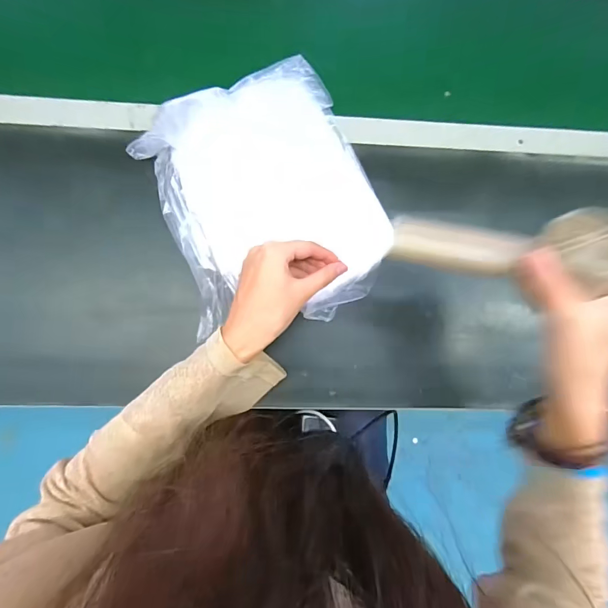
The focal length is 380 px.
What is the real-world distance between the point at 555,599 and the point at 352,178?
427 millimetres

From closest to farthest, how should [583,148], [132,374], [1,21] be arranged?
[132,374] < [583,148] < [1,21]

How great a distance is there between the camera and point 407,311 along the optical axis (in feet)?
1.71

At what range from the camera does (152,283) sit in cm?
42.5

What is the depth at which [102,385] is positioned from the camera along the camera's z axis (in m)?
0.42

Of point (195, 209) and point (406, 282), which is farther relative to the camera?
point (406, 282)

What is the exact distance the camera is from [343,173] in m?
0.43

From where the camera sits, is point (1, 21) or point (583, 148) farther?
point (1, 21)

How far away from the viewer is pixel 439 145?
458 millimetres

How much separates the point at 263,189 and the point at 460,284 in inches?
10.37

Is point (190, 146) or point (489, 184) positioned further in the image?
point (489, 184)

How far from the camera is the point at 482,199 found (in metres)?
0.47

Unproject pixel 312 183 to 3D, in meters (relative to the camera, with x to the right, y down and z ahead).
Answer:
(0.010, -0.136, 0.432)

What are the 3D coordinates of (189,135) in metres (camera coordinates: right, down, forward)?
(-0.114, -0.169, 0.383)

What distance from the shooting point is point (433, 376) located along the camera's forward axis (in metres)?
0.50

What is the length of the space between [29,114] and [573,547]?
2.263 ft

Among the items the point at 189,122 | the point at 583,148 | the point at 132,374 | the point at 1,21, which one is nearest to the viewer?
the point at 189,122

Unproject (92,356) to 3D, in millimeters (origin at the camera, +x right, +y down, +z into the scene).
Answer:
(-232, 58, 419)

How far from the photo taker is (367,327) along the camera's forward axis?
538 millimetres

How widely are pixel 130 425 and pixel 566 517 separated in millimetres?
386

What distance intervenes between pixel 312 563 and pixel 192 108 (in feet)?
1.31

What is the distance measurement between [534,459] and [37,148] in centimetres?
56.4

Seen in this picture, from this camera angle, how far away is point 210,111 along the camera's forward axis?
386 millimetres
